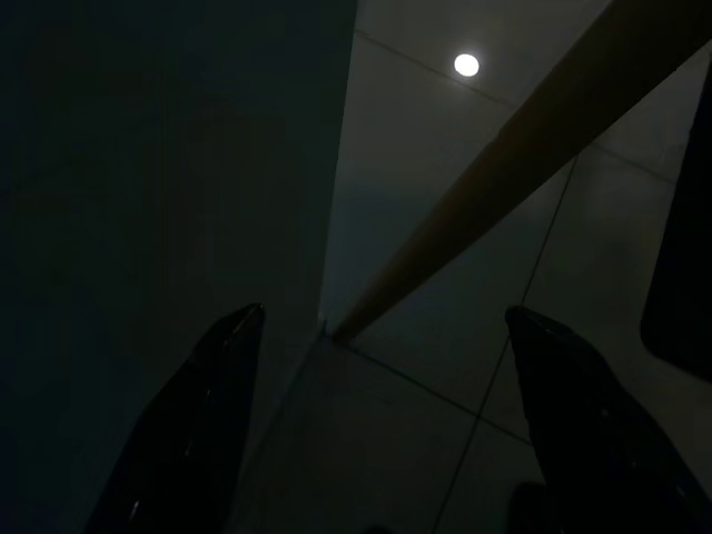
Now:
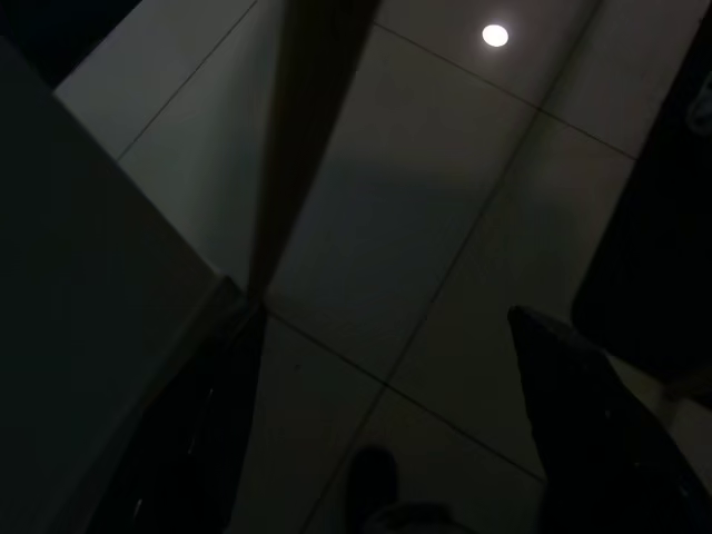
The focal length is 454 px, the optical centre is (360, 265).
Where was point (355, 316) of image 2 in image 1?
[442, 350]
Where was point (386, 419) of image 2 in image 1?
[484, 451]
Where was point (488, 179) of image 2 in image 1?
[548, 210]
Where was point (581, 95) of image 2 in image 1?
[621, 127]
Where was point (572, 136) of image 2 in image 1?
[617, 165]
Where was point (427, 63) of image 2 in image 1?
[478, 101]
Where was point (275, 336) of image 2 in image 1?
[366, 375]
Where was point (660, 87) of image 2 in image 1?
[689, 118]
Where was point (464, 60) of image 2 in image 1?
[512, 97]
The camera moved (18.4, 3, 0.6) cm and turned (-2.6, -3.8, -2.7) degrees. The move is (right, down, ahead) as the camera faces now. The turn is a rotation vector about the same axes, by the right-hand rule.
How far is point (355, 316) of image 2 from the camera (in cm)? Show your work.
Match in image 1: (442, 350)
Lens distortion: small
With the camera's turn undone = (442, 350) rotated by (2.6, 3.8, 2.7) degrees = (469, 334)
Disparity in x = 469 − 355 = 114 px
Pixels from centre = 469 − 360 = 109 px
Depth = (focal length × move right − pixels from centre × move ahead) / disparity = (454 × 18.4 − 109 × 0.6) / 114 = (8353.6 − 65.4) / 114 = 8288.2 / 114 = 72.7 cm
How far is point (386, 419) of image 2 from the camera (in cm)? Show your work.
Match in image 1: (484, 451)
Lens distortion: small
With the camera's turn undone = (484, 451) rotated by (2.6, 3.8, 2.7) degrees = (506, 437)
Disparity in x = 506 − 386 = 120 px
Pixels from centre = 506 − 360 = 146 px
Depth = (focal length × move right − pixels from centre × move ahead) / disparity = (454 × 18.4 − 146 × 0.6) / 120 = (8353.6 − 87.6) / 120 = 8266 / 120 = 68.9 cm
